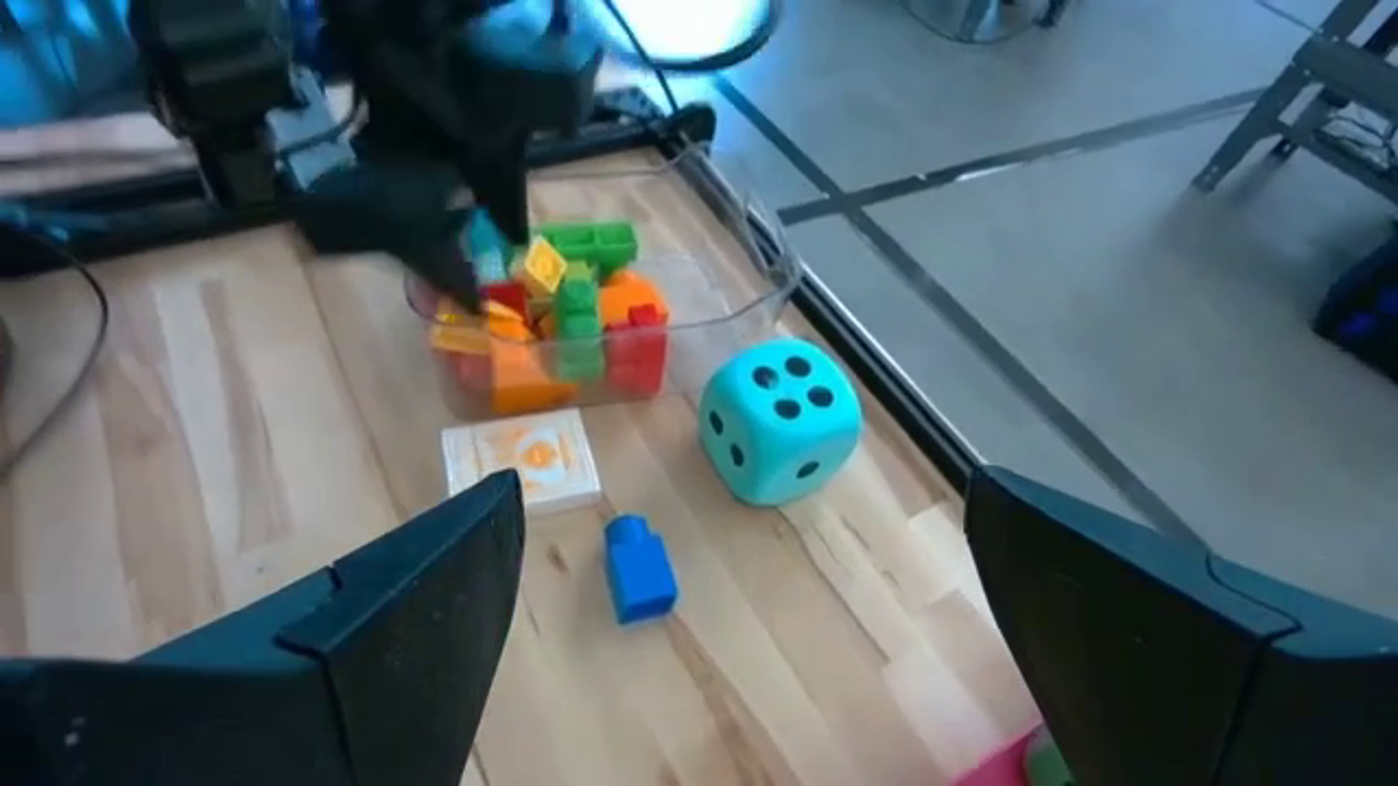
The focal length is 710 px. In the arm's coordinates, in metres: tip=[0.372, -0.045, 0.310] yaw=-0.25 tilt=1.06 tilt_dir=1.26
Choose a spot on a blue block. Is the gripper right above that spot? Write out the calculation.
Blue block: pixel (643, 586)
Where the gripper would land: below the picture
Offset right in the picture ≈ -0.012 m
Offset up in the picture ≈ 0.118 m
Picture right, in the arm's axes = (cos(yaw), sin(yaw)) = (cos(-0.25), sin(-0.25)) = (0.969, -0.247)
Picture up, in the arm's axes = (-sin(yaw), cos(yaw)) = (0.247, 0.969)
Move = offset right * picture right + offset up * picture up = -0.012 * (0.969, -0.247) + 0.118 * (0.247, 0.969) = (0.018, 0.117) m
Goal = tip + move = (0.372, -0.045) + (0.018, 0.117) = (0.390, 0.072) m
Length of the move = sqrt(0.018^2 + 0.117^2) = 0.118 m
Lined up (within 0.02 m)? 0.118 >= 0.02, so no
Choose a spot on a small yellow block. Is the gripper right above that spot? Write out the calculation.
Small yellow block: pixel (540, 269)
Where the gripper would land: below the picture
Offset right in the picture ≈ -0.099 m
Offset up in the picture ≈ 0.344 m
Picture right, in the arm's axes = (cos(yaw), sin(yaw)) = (cos(-0.25), sin(-0.25)) = (0.969, -0.247)
Picture up, in the arm's axes = (-sin(yaw), cos(yaw)) = (0.247, 0.969)
Move = offset right * picture right + offset up * picture up = -0.099 * (0.969, -0.247) + 0.344 * (0.247, 0.969) = (-0.011, 0.358) m
Goal = tip + move = (0.372, -0.045) + (-0.011, 0.358) = (0.361, 0.313) m
Length of the move = sqrt((-0.011)^2 + 0.358^2) = 0.358 m
Lined up (within 0.02 m)? 0.358 >= 0.02, so no
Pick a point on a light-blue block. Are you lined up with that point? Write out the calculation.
Light-blue block: pixel (778, 405)
Where the gripper would land: below the picture
Offset right in the picture ≈ 0.065 m
Offset up in the picture ≈ 0.221 m
Picture right, in the arm's axes = (cos(yaw), sin(yaw)) = (cos(-0.25), sin(-0.25)) = (0.969, -0.247)
Picture up, in the arm's axes = (-sin(yaw), cos(yaw)) = (0.247, 0.969)
Move = offset right * picture right + offset up * picture up = 0.065 * (0.969, -0.247) + 0.221 * (0.247, 0.969) = (0.118, 0.198) m
Goal = tip + move = (0.372, -0.045) + (0.118, 0.198) = (0.490, 0.153) m
Length of the move = sqrt(0.118^2 + 0.198^2) = 0.230 m
Lined up (within 0.02 m)? 0.230 >= 0.02, so no
